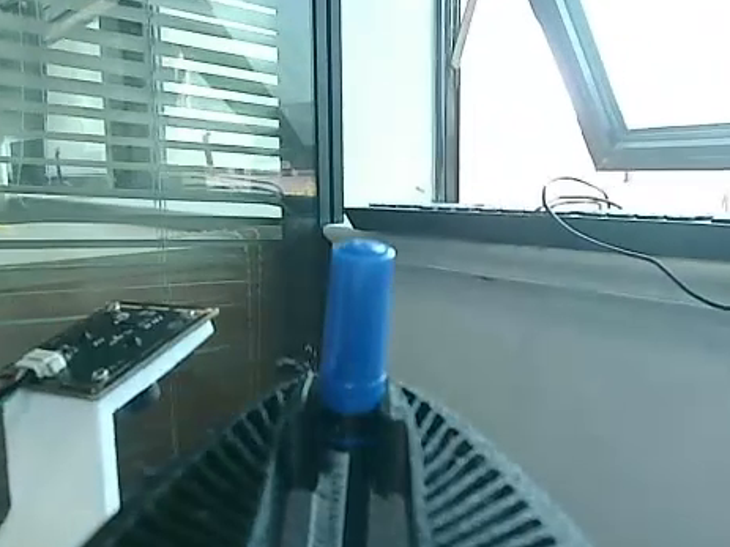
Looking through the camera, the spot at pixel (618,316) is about 51.0 cm away.
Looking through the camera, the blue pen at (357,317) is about 12.0 cm away.
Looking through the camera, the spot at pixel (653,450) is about 49.9 cm away.
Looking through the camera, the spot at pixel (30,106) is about 62.9 cm away.
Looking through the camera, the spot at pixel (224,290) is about 72.9 cm away.
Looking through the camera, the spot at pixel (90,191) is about 65.6 cm away.
